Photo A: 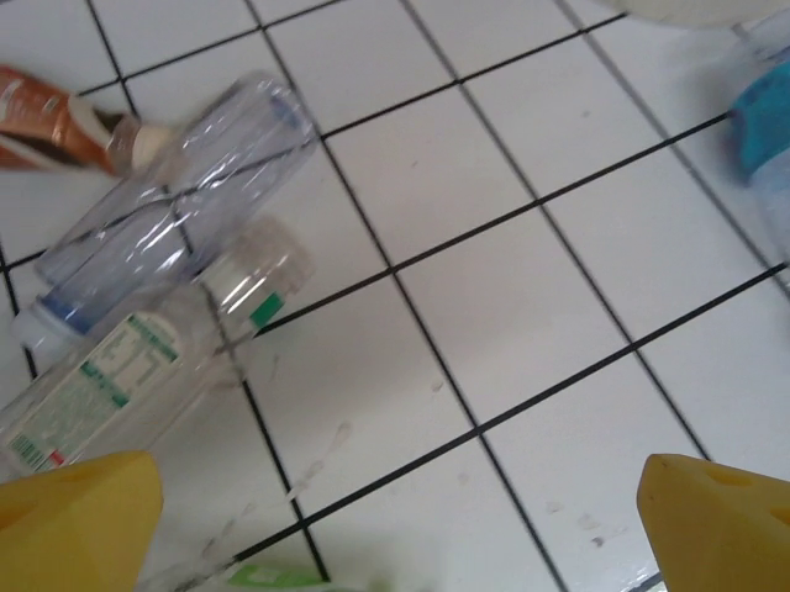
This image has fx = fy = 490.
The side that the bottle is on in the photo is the left.
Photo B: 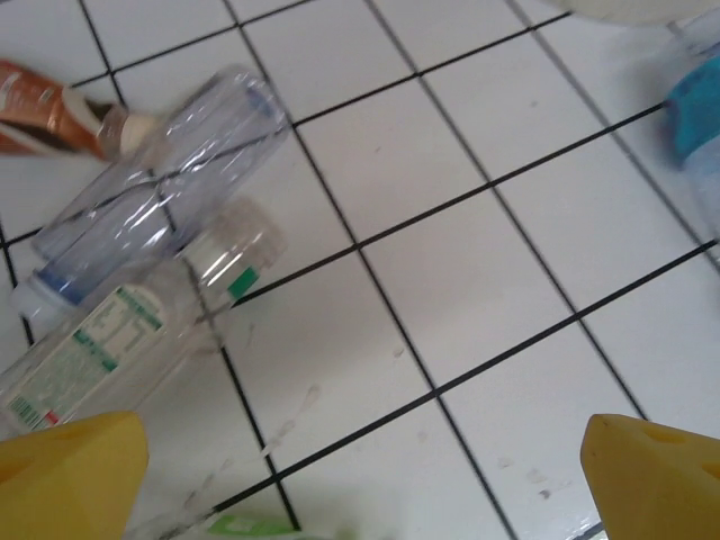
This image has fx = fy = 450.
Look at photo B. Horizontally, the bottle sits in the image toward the left.
